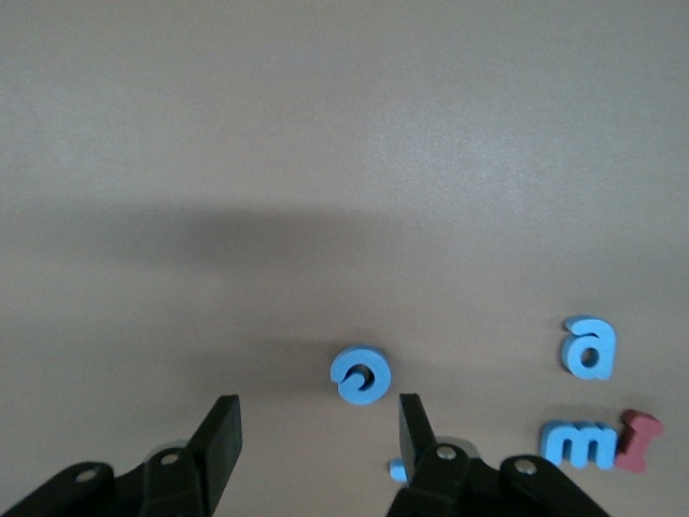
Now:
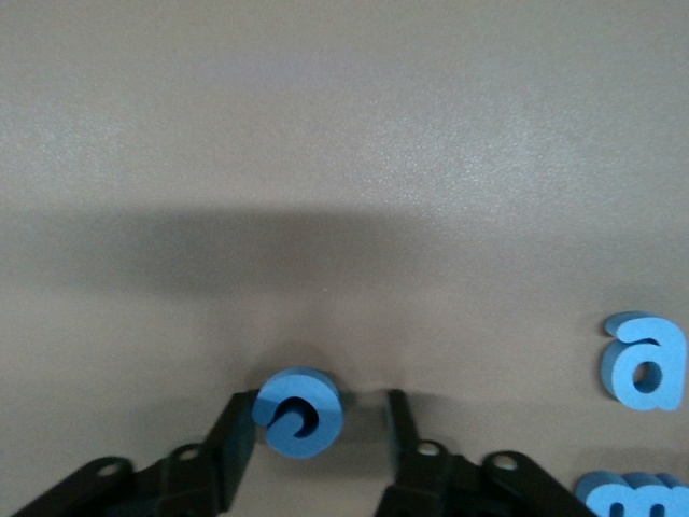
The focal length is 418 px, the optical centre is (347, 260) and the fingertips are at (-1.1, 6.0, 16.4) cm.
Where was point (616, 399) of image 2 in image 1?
[570, 371]
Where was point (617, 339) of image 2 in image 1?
[572, 333]
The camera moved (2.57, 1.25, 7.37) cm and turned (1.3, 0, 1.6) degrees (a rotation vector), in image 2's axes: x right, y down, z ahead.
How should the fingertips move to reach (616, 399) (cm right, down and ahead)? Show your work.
Match in image 1: (570, 371)
Lens distortion: small
Without the rotation = (570, 371) rotated by (-1.3, 0, -1.6) degrees = (575, 375)
Shift in x = 575 - 616 = -41 px
Pixels from centre = 575 - 347 = 228 px
Depth = (focal length · move right - pixels from centre · move ahead) / shift = (418 · 2.57 - 228 · 7.37) / (-41) = (1074.26 - 1680.36) / (-41) = -606.1 / (-41) = 14.8 cm
Right of the camera = (x - centre x) · depth / focal length = (616 - 347) · 14.8 / 418 = 9.5 cm
Down from the camera = (y - centre y) · depth / focal length = (399 - 260) · 14.8 / 418 = 4.9 cm
Offset = (right, down, depth) - fingertips = (9.5, 4.9, 14.8) - (-1.1, 6.0, 16.4) = (10.6, -1.1, -1.6) cm
Between the fingers? no
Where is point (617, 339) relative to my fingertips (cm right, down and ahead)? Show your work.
Match in image 1: (572, 333)
Lens distortion: small
Without the rotation = (572, 333) rotated by (-1.3, 0, -1.6) degrees = (575, 336)
Shift in x = 575 - 617 = -42 px
Pixels from centre = 575 - 347 = 228 px
Depth = (focal length · move right - pixels from centre · move ahead) / shift = (418 · 2.57 - 228 · 7.37) / (-42) = (1074.26 - 1680.36) / (-42) = -606.1 / (-42) = 14.4 cm
Right of the camera = (x - centre x) · depth / focal length = (617 - 347) · 14.4 / 418 = 9.3 cm
Down from the camera = (y - centre y) · depth / focal length = (339 - 260) · 14.4 / 418 = 2.7 cm
Offset = (right, down, depth) - fingertips = (9.3, 2.7, 14.4) - (-1.1, 6.0, 16.4) = (10.4, -3.3, -2.0) cm
Between the fingers? no
